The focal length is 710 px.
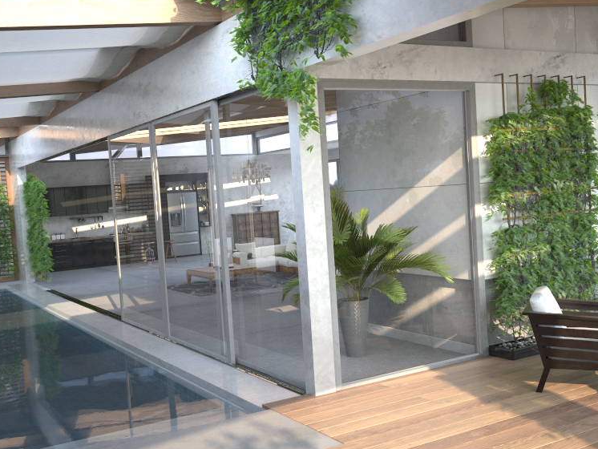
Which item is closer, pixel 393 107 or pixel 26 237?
pixel 393 107

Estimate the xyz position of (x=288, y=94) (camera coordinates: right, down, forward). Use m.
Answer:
(-0.08, -1.02, 5.58)

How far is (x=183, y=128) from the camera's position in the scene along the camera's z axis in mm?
7917

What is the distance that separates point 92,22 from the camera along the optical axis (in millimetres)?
6239

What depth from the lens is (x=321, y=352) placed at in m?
5.99

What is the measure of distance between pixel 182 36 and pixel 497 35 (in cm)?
328

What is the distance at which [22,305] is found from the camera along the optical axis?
43.1ft

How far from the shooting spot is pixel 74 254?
1925 centimetres

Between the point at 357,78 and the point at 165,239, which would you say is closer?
the point at 357,78

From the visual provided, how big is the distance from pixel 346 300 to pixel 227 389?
1.38 meters

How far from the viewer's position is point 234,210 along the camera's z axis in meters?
7.18

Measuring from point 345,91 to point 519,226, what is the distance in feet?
7.32

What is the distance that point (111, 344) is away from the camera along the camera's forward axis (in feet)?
29.7

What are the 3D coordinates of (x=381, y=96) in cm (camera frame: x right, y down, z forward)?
(73, -114, 638)

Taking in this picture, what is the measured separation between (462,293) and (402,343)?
0.86 metres

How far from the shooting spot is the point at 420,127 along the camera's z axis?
6.62 meters

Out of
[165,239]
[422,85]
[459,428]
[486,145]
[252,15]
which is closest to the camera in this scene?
[459,428]

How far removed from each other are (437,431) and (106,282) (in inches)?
469

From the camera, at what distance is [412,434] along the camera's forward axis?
4.95 metres

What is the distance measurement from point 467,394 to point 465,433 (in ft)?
2.98

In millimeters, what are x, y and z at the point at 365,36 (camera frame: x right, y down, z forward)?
(460, -1314, 5022)

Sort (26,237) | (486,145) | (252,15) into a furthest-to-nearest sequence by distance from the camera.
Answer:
1. (26,237)
2. (486,145)
3. (252,15)
